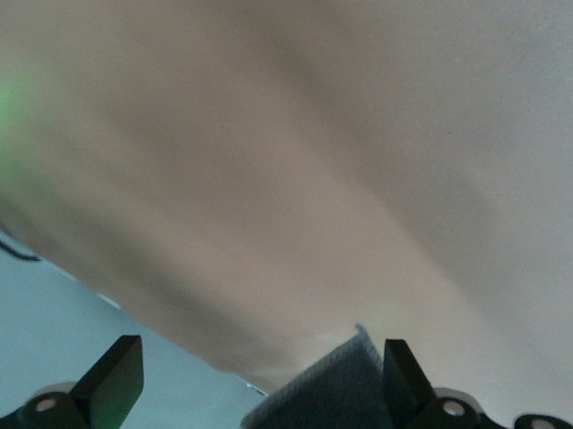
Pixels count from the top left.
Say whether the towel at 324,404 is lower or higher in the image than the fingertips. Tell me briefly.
In the image, the towel at 324,404 appears lower than the fingertips.
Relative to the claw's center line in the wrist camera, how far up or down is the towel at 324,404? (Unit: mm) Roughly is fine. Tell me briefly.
Estimate: 69 millimetres down.
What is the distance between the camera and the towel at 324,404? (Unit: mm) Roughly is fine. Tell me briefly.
Looks like 255 millimetres.
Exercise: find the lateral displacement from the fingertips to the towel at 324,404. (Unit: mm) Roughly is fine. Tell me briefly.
32 millimetres to the right or so.
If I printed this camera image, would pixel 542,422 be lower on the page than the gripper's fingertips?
Yes.
